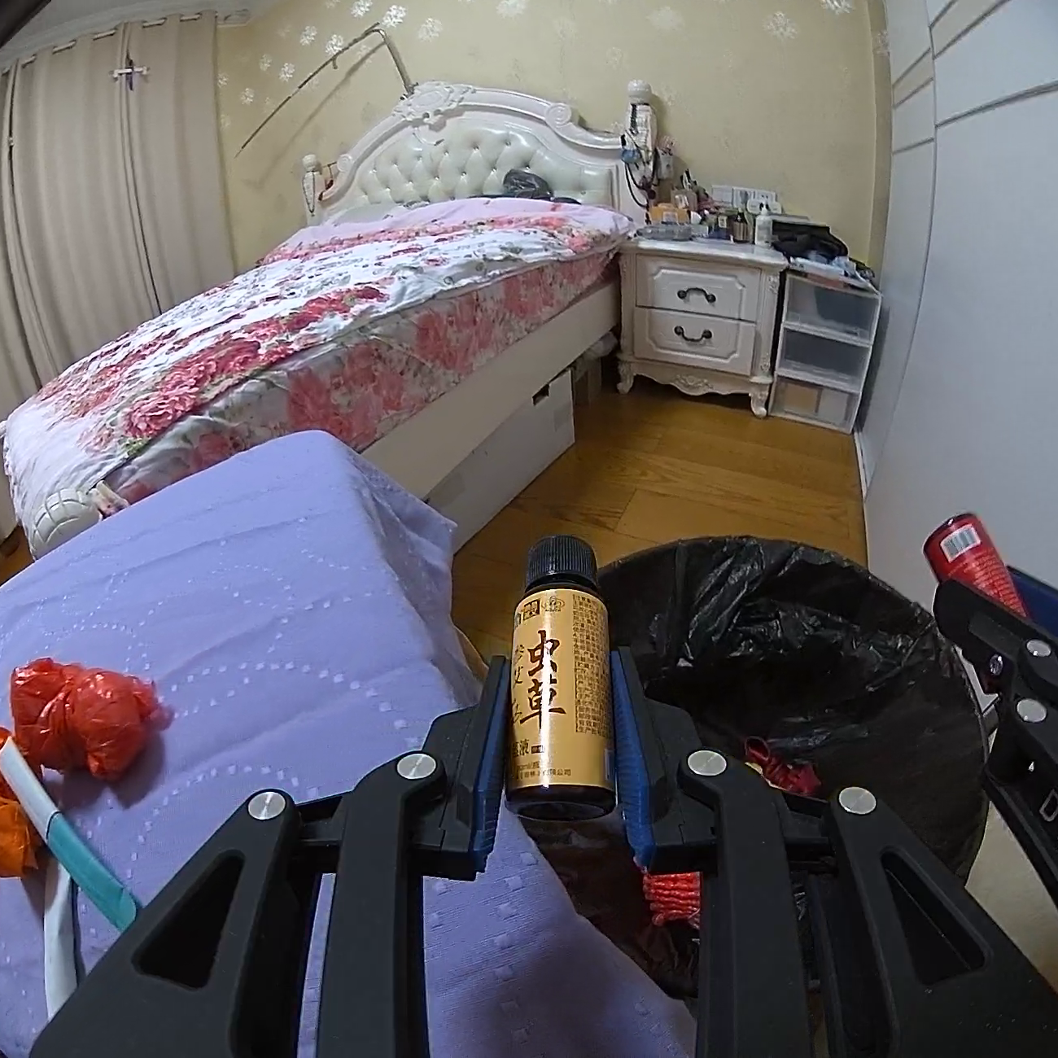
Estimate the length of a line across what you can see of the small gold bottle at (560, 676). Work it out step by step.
Actual size ~ 2.2 cm
Edge pixels: (510, 676), (609, 676)
Apparent size = 609 - 510 = 99 px
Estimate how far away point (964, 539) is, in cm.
11.4
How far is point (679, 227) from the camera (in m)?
1.415
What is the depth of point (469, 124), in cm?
152.7
